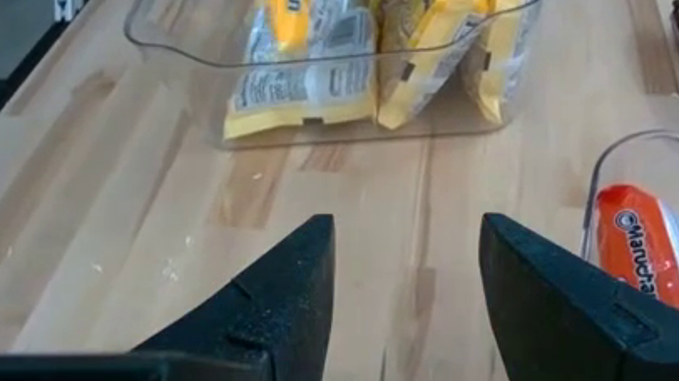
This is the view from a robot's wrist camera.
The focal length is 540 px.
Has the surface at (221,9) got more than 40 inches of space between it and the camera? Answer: No.
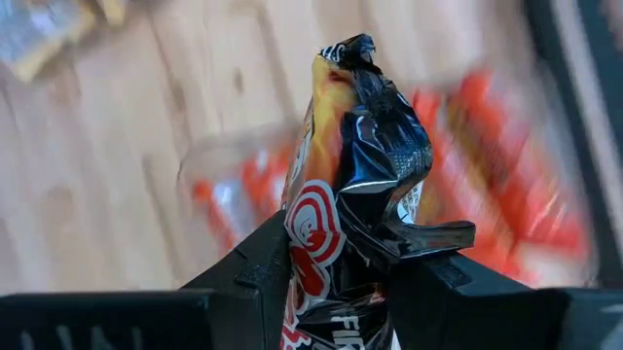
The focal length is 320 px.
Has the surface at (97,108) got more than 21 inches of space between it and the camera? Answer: No.
